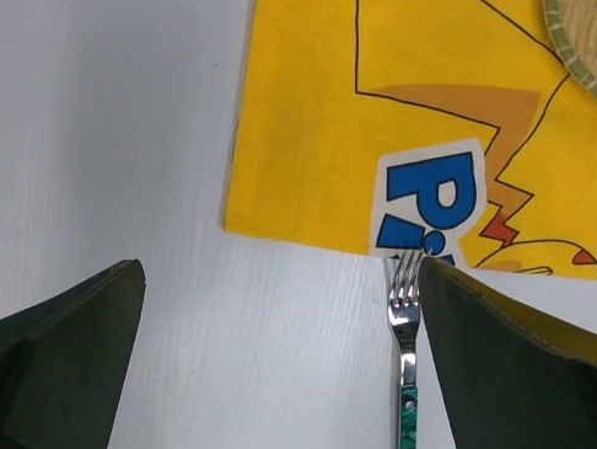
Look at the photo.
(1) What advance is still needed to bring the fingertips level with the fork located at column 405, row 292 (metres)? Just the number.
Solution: 0.09
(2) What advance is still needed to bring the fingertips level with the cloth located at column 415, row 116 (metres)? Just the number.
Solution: 0.17
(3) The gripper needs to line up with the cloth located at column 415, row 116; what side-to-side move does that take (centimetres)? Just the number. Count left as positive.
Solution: -9
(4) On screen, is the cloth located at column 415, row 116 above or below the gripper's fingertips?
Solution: above
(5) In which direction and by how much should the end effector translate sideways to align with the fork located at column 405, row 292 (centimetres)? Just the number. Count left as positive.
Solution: -9
